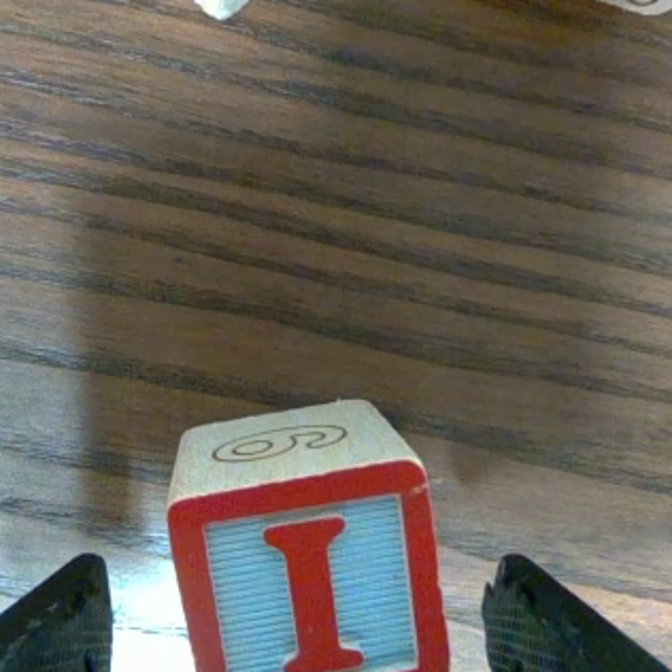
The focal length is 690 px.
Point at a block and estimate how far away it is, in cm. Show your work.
Position in the image: (303, 545)
Edges: (180, 584), (435, 539)
Size in pixels = √((435 − 180)² + (584 − 539)²) = 259 px
Actual size ≈ 2.9 cm
Depth = focal length × actual size ÷ size in pixels = 690 × 2.9 ÷ 259 = 7.7 cm
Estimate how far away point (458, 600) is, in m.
0.114
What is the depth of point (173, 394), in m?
0.104
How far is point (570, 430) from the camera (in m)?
0.111
